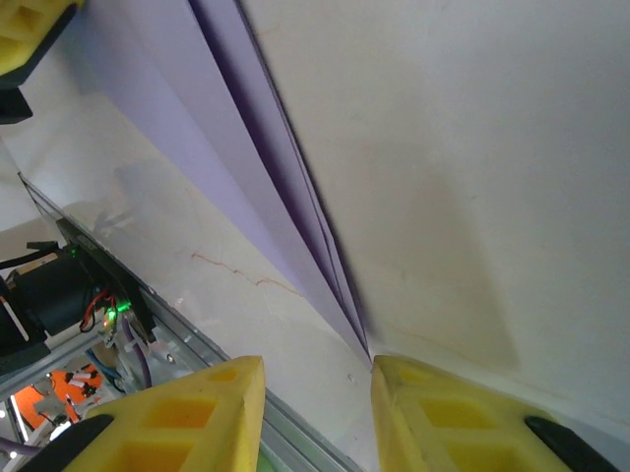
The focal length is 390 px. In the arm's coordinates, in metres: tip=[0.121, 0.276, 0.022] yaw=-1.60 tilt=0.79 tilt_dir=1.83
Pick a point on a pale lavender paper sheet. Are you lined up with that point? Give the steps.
Pale lavender paper sheet: at (150, 54)
Going straight down, the gripper lands at: (352, 343)
Offset right in the image ≈ -0.078 m
Offset up in the image ≈ 0.058 m
Image right, in the arm's axes = (cos(yaw), sin(yaw)) = (cos(-1.60), sin(-1.60)) = (-0.029, -1.000)
Image up, in the arm's axes = (-sin(yaw), cos(yaw)) = (1.000, -0.029)
Move = offset right * image right + offset up * image up = -0.078 * (-0.029, -1.000) + 0.058 * (1.000, -0.029) = (0.060, 0.076) m
Goal = tip + move = (0.121, 0.276) + (0.060, 0.076) = (0.181, 0.352) m
Distance to move = sqrt(0.060^2 + 0.076^2) = 0.097 m
Lined up (within 0.02 m)? 0.097 >= 0.02, so no
